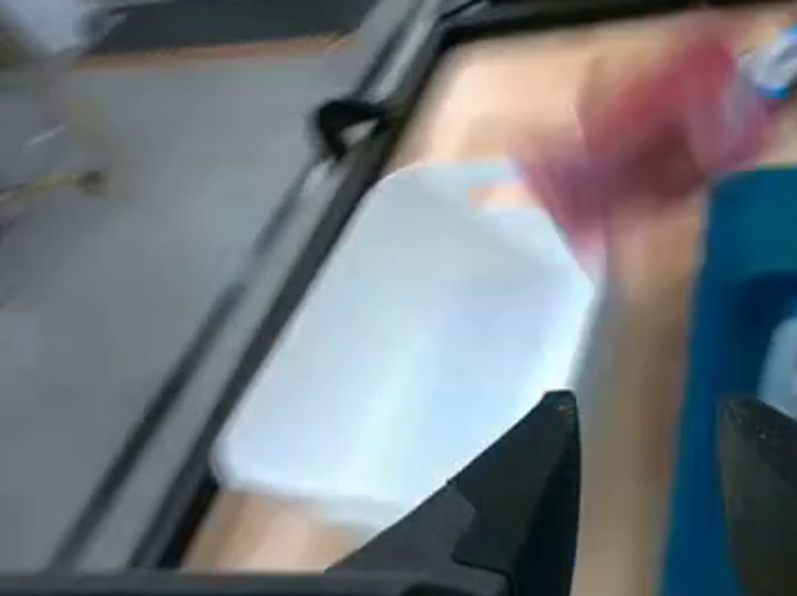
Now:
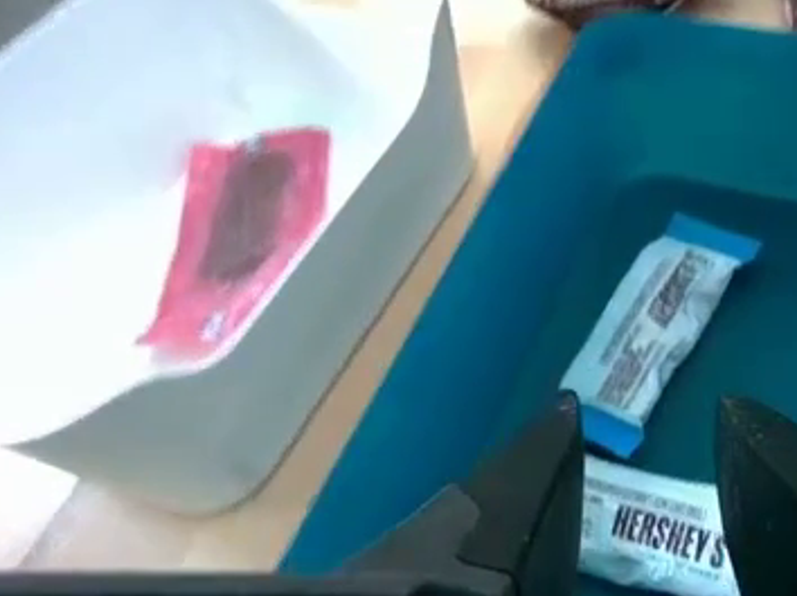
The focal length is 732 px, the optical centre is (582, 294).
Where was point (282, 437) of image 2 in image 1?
hidden
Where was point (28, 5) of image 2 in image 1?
[61, 244]
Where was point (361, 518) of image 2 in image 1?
[687, 526]
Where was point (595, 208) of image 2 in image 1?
[732, 306]
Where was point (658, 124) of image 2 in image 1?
[762, 240]
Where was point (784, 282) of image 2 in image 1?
out of view
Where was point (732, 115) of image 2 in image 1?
out of view
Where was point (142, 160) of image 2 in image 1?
[392, 342]
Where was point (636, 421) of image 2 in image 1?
out of view
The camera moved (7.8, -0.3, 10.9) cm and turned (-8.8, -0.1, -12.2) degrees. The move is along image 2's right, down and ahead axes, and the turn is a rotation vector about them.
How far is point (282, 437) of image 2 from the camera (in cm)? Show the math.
In image 1: hidden, so can't triangulate
Depth ≈ 23.6 cm
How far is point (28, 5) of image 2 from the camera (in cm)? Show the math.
In image 1: (61, 244)
Lens distortion: too large to triangulate
Depth ≈ 211.7 cm
